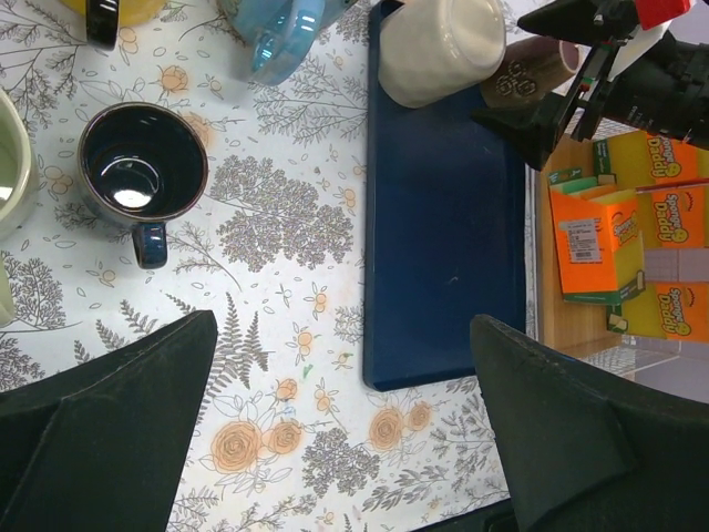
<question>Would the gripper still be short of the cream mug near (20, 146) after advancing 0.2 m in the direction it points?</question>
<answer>nope</answer>
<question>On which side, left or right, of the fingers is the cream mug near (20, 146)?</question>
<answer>left</answer>
